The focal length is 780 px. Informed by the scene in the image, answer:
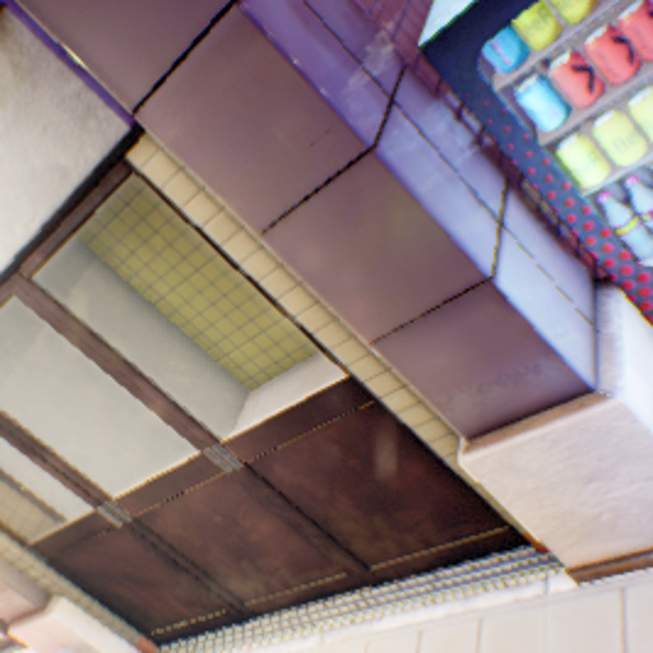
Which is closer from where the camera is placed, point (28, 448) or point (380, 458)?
point (380, 458)

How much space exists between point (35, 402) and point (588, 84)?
455 centimetres

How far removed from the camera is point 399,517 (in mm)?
3864

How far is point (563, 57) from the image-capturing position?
298cm

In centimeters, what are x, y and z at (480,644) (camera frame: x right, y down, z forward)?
(67, 144, 358)

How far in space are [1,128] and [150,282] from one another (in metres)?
4.55

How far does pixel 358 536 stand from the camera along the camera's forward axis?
404 cm

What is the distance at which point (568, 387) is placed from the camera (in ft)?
9.48

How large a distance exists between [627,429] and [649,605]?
80cm

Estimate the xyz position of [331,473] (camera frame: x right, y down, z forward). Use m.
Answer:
(0.00, 0.71, 3.77)

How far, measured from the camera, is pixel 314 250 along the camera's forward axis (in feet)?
8.99

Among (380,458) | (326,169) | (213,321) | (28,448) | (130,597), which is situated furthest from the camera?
(213,321)

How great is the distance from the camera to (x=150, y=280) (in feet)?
23.4

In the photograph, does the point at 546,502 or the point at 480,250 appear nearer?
the point at 480,250

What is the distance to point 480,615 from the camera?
3.71 metres

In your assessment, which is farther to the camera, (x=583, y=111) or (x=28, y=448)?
(x=28, y=448)

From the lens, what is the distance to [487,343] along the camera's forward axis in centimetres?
284

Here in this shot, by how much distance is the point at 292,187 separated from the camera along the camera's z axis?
8.53 ft

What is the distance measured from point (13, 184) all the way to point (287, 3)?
1.17 m

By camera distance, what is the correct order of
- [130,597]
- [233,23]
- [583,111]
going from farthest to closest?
[130,597]
[583,111]
[233,23]

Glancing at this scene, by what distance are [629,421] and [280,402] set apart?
14.7ft

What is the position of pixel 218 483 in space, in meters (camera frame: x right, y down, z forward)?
(-0.58, 0.83, 4.04)

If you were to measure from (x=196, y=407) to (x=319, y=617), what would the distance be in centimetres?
309
